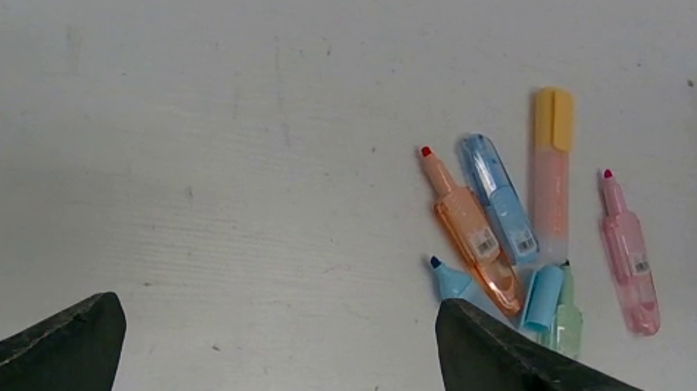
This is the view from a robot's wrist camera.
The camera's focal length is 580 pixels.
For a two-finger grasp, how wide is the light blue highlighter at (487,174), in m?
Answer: 0.023
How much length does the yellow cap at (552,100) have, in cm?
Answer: 3.9
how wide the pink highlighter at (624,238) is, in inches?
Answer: 1.0
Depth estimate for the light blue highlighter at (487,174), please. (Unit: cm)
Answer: 35.5
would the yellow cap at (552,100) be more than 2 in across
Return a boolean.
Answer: False
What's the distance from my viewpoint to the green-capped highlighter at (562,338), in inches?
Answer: 14.3
